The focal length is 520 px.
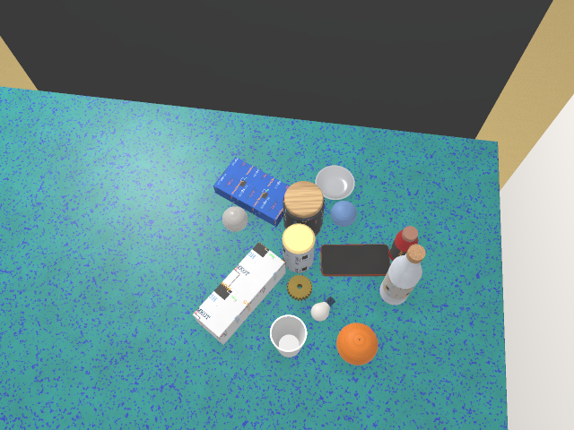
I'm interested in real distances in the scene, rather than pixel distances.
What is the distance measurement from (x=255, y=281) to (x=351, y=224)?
258 millimetres

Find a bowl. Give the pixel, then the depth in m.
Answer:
(335, 182), 1.218 m

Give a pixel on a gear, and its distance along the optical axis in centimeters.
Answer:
(297,291), 109.0 centimeters

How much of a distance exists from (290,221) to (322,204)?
0.080 m

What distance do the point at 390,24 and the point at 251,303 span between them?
27.42 inches

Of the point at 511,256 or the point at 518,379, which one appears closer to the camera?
the point at 518,379

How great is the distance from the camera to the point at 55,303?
3.625 feet

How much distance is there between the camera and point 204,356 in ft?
3.455

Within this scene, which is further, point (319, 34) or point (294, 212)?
point (319, 34)

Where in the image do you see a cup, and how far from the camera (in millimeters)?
(288, 335), 1065 millimeters

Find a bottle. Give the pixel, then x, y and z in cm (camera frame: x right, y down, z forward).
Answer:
[404,242], at (23.7, 5.5, 104.7)

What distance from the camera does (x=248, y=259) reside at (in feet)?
3.493

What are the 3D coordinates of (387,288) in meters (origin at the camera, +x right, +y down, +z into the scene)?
(0.202, 0.148, 1.036)

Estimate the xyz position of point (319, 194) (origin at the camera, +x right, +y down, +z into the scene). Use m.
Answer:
(0.068, -0.042, 1.065)

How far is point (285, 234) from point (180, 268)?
10.39 inches

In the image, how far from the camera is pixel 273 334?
3.212 feet

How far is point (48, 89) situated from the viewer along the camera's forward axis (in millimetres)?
1596

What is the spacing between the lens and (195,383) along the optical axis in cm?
103.0

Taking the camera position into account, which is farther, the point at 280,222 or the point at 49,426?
the point at 280,222

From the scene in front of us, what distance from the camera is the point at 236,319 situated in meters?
1.021

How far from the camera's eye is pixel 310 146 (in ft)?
4.154
